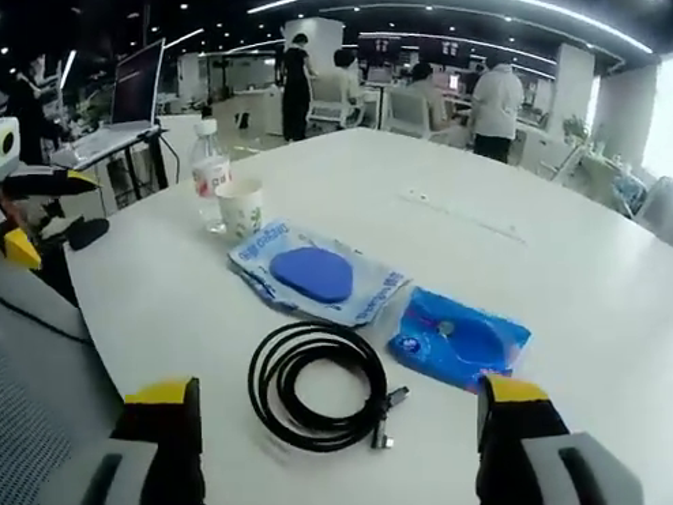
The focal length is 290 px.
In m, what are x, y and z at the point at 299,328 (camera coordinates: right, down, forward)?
(-0.039, 0.079, 0.288)

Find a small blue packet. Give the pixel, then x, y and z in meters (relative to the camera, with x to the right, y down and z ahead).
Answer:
(458,339), at (0.120, 0.086, 0.257)

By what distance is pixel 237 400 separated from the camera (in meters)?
0.218

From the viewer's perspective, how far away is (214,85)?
4432 mm

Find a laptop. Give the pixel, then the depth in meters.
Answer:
(121,115), 0.642 meters

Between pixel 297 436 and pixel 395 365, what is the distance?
116 mm

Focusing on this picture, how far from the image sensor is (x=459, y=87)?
262.3cm

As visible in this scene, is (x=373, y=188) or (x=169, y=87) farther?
(x=169, y=87)

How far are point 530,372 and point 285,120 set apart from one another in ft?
12.933

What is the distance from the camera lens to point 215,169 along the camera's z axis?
388mm

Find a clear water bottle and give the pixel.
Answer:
(211, 170)

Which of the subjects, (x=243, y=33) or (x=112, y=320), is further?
(x=243, y=33)

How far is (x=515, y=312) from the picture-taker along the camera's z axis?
0.313 metres

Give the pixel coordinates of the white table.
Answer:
(578, 210)

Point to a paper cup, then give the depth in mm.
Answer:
(240, 208), 379 mm

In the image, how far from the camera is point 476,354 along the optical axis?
0.243 metres

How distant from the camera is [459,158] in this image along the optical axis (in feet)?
2.908

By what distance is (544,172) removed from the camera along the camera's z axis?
7.518 feet

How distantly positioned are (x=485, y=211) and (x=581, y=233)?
278 mm

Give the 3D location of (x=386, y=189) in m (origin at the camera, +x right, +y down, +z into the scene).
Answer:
(0.107, -0.135, 0.603)

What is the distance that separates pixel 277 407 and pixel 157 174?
3.010ft

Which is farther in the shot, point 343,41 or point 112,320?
point 343,41

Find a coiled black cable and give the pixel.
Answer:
[315,384]
